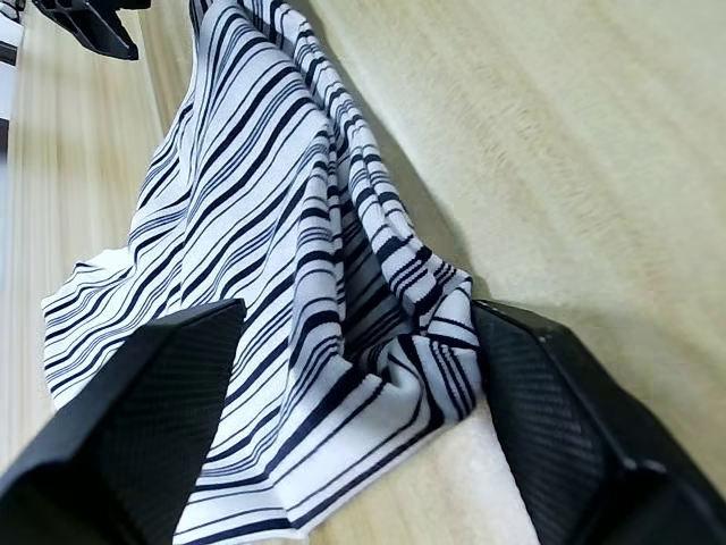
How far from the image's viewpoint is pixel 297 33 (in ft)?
0.467

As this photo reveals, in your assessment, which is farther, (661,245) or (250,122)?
(250,122)

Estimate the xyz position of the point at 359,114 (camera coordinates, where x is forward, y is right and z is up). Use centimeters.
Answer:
(12.2, -0.2, 6.3)

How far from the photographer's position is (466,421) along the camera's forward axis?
8.9 centimetres

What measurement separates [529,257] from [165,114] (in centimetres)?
25.7

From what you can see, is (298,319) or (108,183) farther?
(108,183)

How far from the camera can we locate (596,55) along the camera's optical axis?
85 millimetres

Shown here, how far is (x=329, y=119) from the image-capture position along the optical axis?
129mm

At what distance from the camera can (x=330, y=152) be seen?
12.5 centimetres

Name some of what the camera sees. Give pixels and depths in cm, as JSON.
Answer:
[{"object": "T-shirt", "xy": [408, 340], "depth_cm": 8.9}]

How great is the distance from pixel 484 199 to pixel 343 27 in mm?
97

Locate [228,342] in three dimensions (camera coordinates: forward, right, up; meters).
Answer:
(0.085, -0.034, -0.013)

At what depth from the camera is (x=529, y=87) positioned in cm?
9.3

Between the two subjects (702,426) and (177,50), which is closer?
(702,426)

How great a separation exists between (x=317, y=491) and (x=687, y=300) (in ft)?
0.327

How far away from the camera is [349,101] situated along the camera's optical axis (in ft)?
0.410

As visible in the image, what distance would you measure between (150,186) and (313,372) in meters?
0.200

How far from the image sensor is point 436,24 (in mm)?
113
